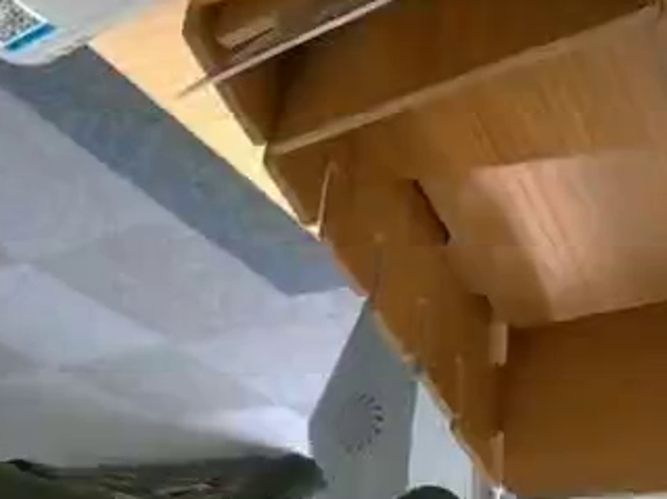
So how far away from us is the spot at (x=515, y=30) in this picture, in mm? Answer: 191 millimetres.
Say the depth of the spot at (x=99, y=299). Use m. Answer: 2.323 metres.
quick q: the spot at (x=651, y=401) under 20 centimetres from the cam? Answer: No.
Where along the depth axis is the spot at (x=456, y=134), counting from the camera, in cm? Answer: 24.9 centimetres.
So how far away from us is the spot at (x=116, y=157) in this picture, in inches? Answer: 70.1 inches.
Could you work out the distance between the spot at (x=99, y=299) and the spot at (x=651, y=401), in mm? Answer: 2173 millimetres.
